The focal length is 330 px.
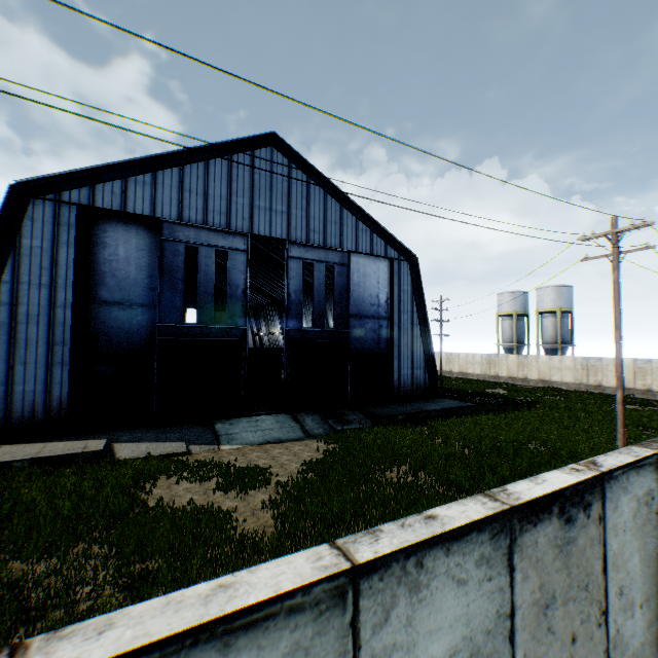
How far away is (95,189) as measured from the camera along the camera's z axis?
51.8 feet

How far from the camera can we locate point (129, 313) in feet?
54.7

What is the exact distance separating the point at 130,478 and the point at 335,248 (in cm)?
1682

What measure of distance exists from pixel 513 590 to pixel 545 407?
90.1 feet

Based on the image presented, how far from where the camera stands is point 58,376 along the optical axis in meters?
14.9

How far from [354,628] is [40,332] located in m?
18.5

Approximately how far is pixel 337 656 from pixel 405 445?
1453cm

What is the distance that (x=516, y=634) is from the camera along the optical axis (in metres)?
2.08

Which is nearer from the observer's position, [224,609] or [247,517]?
[224,609]

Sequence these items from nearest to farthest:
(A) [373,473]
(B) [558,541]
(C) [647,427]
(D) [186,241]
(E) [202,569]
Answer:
(B) [558,541], (E) [202,569], (A) [373,473], (D) [186,241], (C) [647,427]

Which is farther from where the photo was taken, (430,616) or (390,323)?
(390,323)

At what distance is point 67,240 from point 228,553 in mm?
15545

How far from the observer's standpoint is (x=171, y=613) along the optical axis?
1.24 metres

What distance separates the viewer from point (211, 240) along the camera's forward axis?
18141 mm

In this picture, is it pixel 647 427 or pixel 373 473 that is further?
pixel 647 427

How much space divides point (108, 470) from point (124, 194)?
1285cm

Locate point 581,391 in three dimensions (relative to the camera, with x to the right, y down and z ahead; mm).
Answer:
(25413, 6263, 33125)

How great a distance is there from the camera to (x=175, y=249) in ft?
56.6

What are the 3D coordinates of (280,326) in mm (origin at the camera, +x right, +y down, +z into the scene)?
(-7900, -416, 53219)

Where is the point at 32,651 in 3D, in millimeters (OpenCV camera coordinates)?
(-979, 1064, 1086)

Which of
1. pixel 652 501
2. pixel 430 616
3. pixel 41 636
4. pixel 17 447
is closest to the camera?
pixel 41 636

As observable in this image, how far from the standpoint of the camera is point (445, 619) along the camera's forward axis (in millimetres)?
1795

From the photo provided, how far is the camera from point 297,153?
2064cm
